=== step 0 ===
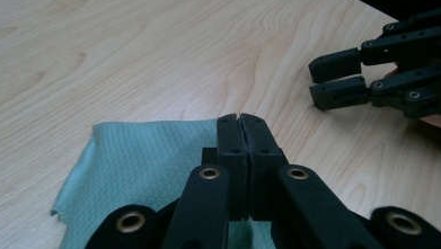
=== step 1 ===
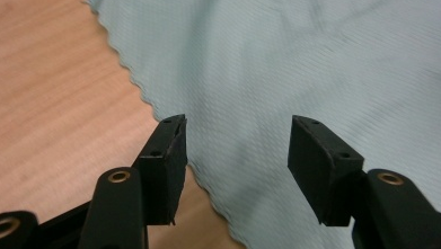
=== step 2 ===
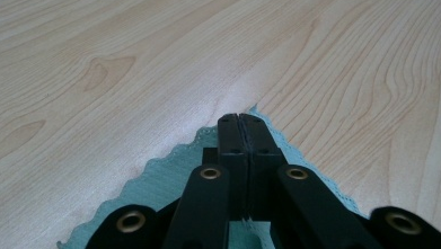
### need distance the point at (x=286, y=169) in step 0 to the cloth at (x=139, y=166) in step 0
approximately 89 millimeters

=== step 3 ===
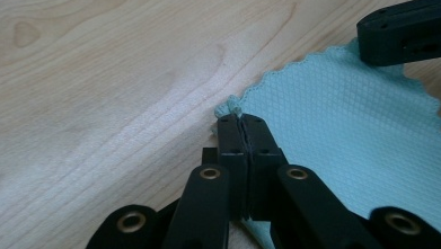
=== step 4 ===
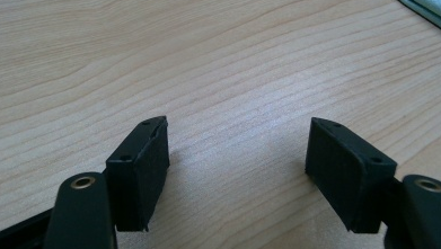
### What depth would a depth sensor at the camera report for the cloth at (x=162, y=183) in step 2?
approximately 108 millimeters

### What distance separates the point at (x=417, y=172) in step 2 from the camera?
approximately 150 millimeters

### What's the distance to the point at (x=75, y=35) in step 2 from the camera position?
approximately 165 millimeters

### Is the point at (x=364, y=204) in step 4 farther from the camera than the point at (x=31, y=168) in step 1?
no

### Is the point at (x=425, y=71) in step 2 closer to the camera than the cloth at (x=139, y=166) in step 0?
no

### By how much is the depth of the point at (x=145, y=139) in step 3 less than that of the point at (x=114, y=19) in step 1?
44 millimeters

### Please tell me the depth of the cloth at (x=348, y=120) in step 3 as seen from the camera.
approximately 117 millimeters

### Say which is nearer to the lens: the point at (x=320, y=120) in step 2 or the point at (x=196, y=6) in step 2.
the point at (x=320, y=120) in step 2

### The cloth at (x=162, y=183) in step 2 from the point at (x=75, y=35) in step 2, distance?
approximately 129 millimeters

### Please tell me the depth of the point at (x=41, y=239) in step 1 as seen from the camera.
approximately 55 millimeters

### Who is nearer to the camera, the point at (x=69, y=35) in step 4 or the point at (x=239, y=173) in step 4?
the point at (x=239, y=173) in step 4

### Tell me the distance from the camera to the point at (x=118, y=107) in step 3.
approximately 111 millimeters

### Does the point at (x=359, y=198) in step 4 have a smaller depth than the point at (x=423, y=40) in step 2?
yes

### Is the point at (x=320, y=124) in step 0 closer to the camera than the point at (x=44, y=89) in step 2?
no

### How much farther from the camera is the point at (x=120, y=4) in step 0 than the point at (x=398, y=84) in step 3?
109 millimeters

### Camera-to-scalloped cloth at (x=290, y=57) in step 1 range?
approximately 150 millimeters

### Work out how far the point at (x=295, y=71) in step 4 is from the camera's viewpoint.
approximately 134 millimeters

